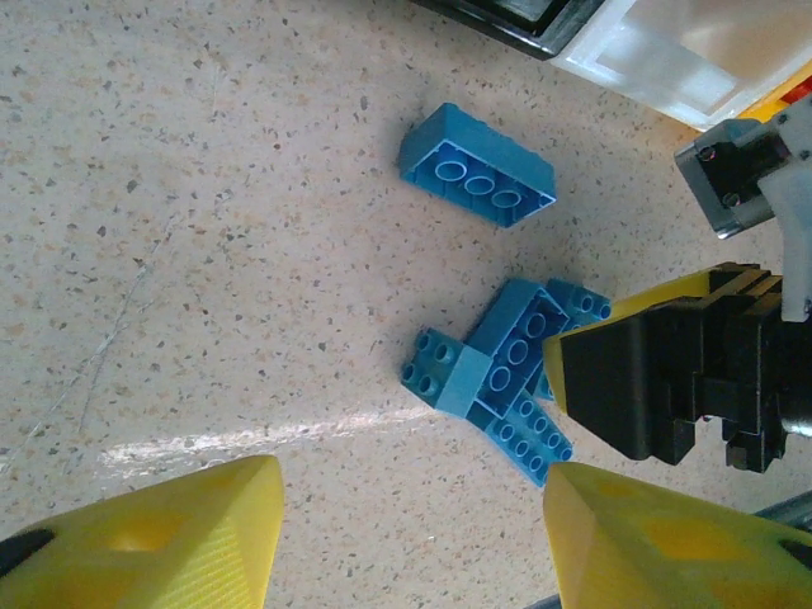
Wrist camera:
[request] With respect to the gripper's fingertips, which is farther: the blue brick near (447,373) or the white container near (698,60)?
a. the white container
b. the blue brick
[reply] a
[request] The blue lego near (454,157) won't move. To reach it, does the blue brick near (447,373) go up or down in the image?
a. up
b. down
[reply] a
[request] To reach the white container near (698,60), does the blue lego near (454,157) need to go left or right, judging by the image?
a. left
b. right
[reply] b
